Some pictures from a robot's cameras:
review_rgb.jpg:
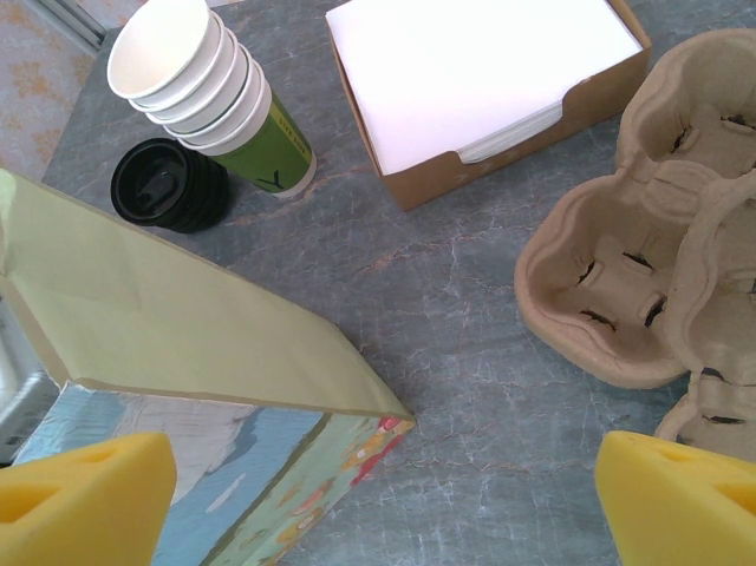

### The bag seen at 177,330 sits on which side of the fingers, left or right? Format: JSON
{"estimate": "left"}

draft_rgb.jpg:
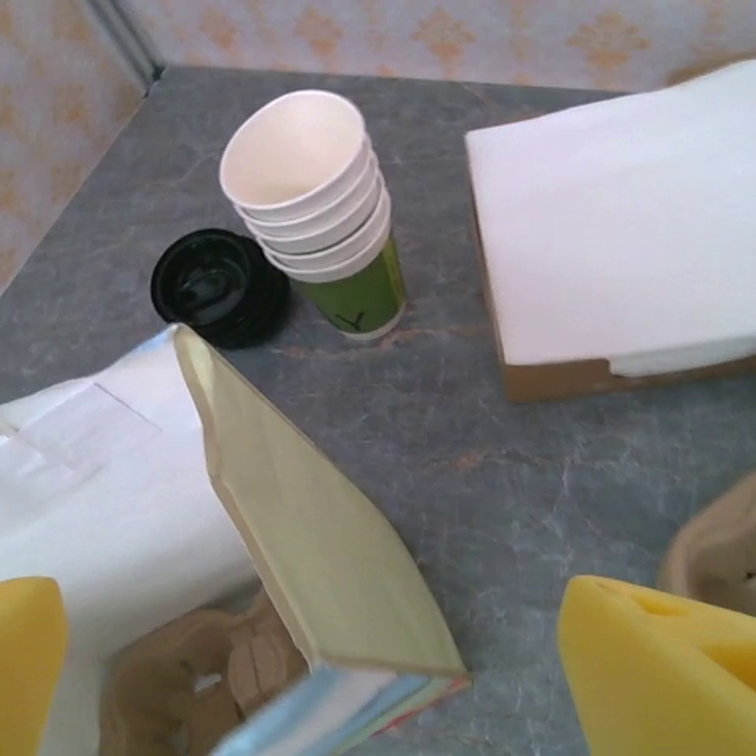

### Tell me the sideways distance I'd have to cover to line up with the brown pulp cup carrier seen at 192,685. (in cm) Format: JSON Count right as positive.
{"right_cm": -7.6}

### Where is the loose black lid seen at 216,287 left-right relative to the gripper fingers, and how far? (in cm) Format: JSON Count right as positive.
{"right_cm": -7.5}

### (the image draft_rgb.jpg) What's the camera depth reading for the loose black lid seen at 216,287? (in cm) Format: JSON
{"estimate_cm": 50.0}

